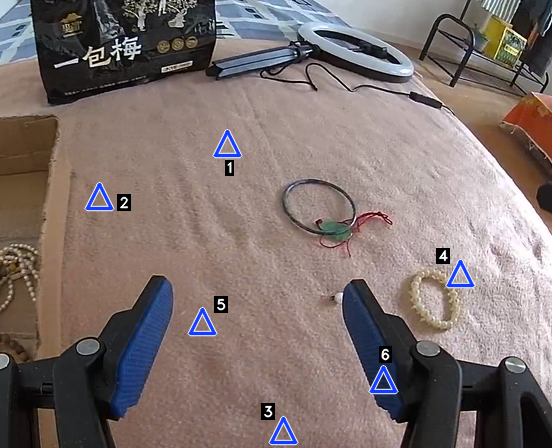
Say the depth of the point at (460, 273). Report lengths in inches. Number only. 11.5
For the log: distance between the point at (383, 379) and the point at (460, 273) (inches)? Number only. 10.7
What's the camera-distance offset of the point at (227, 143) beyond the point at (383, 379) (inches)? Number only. 9.9
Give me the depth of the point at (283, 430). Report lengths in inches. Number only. 7.0
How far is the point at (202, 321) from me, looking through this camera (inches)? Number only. 8.3
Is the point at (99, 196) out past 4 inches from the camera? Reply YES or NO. YES.
